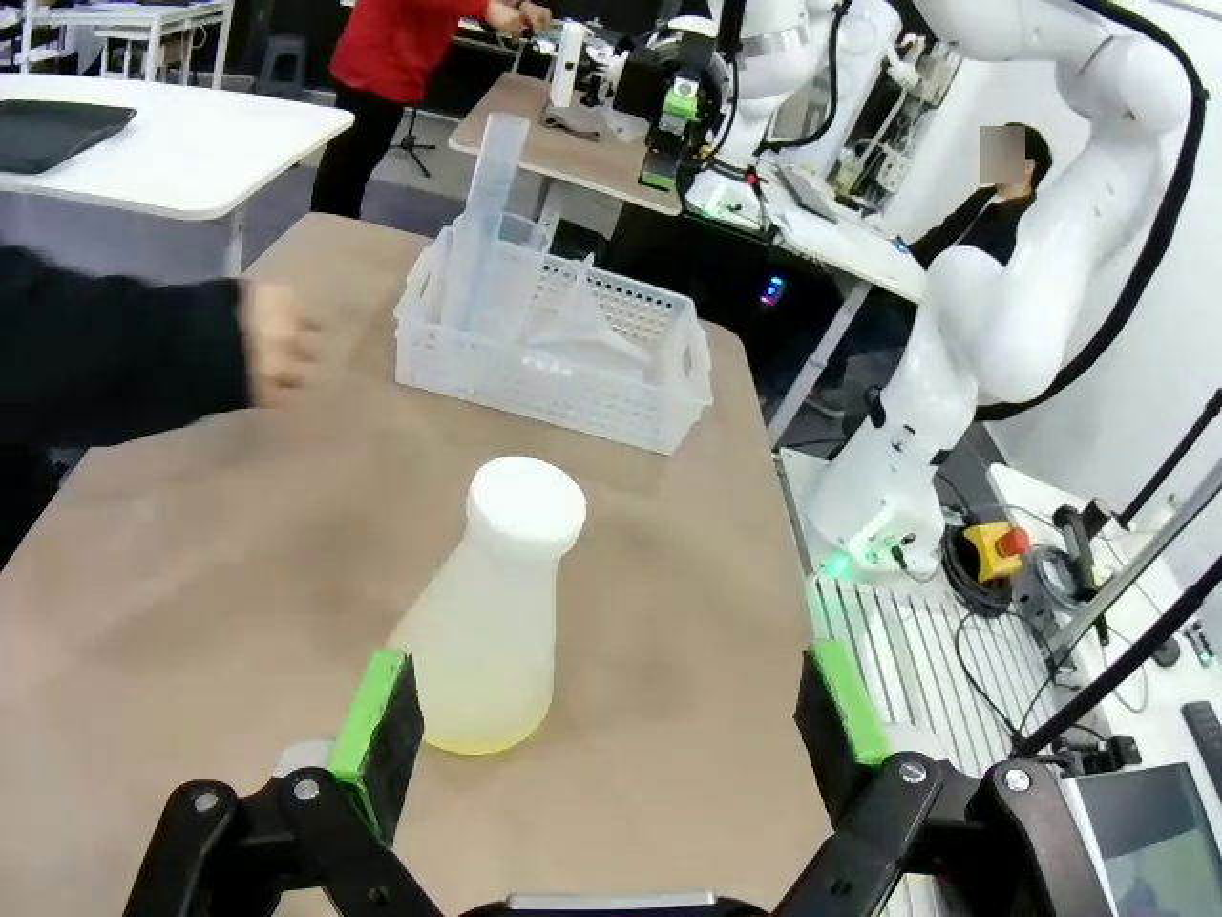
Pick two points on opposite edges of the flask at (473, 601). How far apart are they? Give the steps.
Real size ≈ 6.9 cm
Edge pixels: (421, 592), (557, 617)
Size in pixels = √((557 - 421)² + (617 - 592)²) = 138 px
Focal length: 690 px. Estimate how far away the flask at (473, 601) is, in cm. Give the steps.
Distance from the camera = focal length · real size / size in pixels = 690 · 6.9 / 138 = 34.5 cm
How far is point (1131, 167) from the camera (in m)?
0.511
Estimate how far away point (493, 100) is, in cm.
189.6
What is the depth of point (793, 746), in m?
0.445
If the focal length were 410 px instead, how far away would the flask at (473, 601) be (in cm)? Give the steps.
Distance from the camera = focal length · real size / size in pixels = 410 · 6.9 / 138 = 20.5 cm
